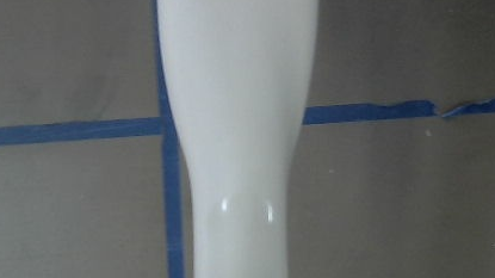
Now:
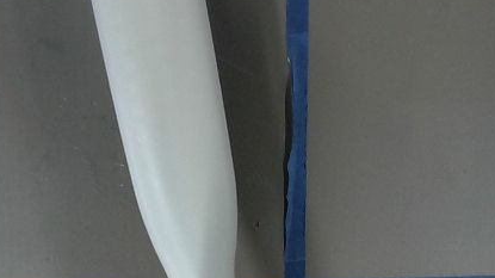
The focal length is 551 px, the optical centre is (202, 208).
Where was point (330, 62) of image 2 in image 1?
out of view
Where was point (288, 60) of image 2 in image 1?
out of view
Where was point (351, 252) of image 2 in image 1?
out of view
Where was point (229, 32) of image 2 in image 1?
out of view
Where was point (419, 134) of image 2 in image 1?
out of view
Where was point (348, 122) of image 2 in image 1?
out of view
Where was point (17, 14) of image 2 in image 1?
out of view
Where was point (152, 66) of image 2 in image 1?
out of view
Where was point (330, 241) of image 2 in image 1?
out of view
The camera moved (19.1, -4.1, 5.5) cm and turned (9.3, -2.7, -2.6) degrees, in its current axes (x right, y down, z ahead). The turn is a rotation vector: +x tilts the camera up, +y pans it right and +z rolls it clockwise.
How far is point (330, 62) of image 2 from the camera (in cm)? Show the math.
In image 1: out of view, so can't triangulate
Depth ≈ 24.7 cm
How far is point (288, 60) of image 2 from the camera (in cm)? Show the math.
In image 1: out of view, so can't triangulate
Depth ≈ 24.6 cm
